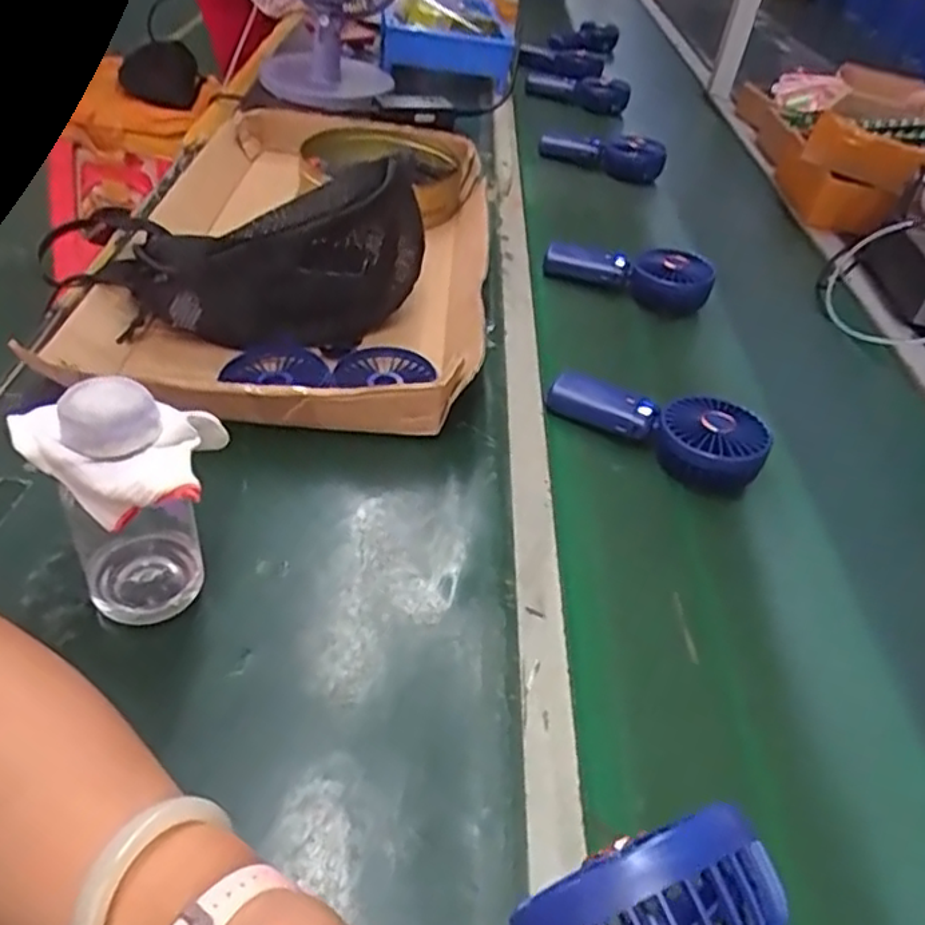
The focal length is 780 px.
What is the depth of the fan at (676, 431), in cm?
66.4
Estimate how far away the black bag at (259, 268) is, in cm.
66.2
